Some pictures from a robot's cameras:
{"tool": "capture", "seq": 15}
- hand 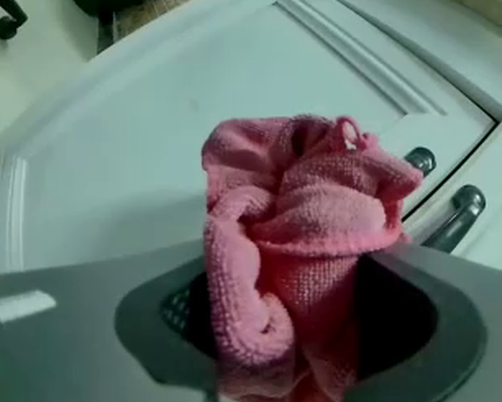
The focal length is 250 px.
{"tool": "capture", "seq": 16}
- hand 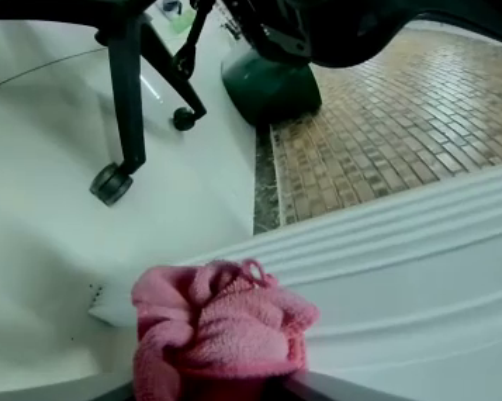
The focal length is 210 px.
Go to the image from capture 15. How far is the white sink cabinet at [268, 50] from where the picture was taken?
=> Maybe 19 cm.
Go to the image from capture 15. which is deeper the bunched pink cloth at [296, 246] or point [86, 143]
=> That's point [86, 143].
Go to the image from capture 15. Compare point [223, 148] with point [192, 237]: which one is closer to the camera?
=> Point [223, 148] is nearer the lens.
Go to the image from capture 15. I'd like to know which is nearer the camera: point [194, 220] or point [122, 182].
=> Point [194, 220] is closer.
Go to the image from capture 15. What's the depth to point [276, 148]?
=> Close to 11 cm.
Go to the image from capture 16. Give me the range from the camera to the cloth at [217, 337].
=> About 7 cm.
